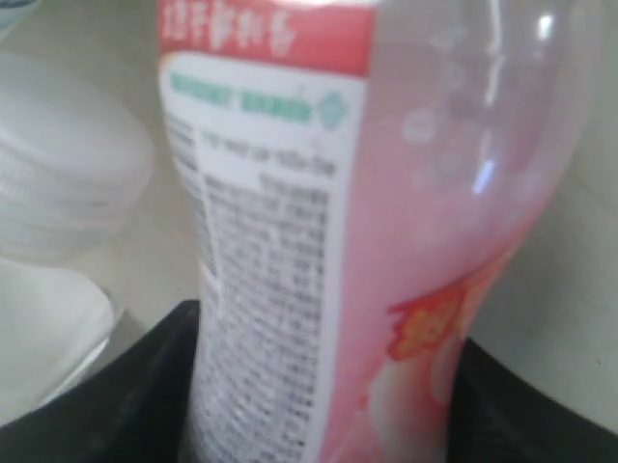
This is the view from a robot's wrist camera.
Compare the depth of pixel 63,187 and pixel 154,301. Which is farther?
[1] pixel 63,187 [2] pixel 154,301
2
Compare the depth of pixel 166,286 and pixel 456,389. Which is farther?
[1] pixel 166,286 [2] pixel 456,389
1
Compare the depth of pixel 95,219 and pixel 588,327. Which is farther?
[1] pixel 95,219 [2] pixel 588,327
2
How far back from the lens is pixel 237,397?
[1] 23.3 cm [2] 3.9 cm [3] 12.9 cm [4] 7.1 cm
4
